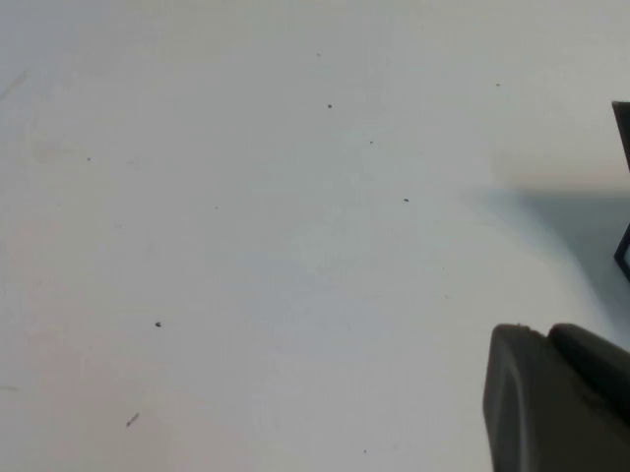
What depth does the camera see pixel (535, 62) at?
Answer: That's 20.3 inches.
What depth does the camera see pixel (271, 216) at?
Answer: That's 13.1 inches.
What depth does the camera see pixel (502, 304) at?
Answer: That's 11.7 inches.
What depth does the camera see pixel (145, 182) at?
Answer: That's 13.7 inches.
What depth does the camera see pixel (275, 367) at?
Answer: That's 10.1 inches.
